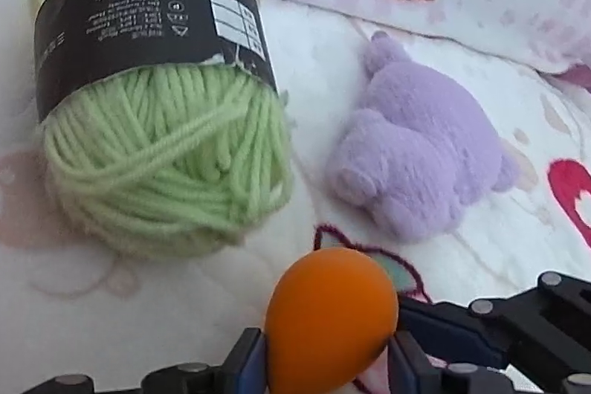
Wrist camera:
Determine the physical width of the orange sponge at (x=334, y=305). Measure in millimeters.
Somewhere near 39 mm.
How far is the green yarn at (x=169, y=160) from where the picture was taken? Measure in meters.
Its depth is about 0.122 m.
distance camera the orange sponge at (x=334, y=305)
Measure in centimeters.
15.5 cm from the camera.
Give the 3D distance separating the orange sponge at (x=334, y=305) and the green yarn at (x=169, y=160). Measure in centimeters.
It comes to 6.3 cm.
